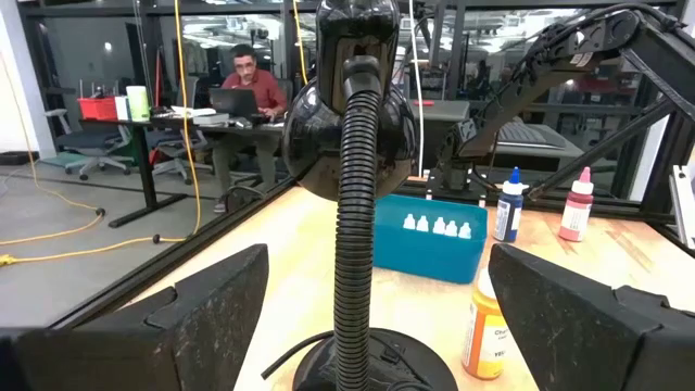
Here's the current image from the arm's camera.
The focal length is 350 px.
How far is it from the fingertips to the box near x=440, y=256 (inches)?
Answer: Around 13.8 in
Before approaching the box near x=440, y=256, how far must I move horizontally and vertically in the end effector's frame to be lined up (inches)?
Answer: 4.0 in to the right / 6.4 in down
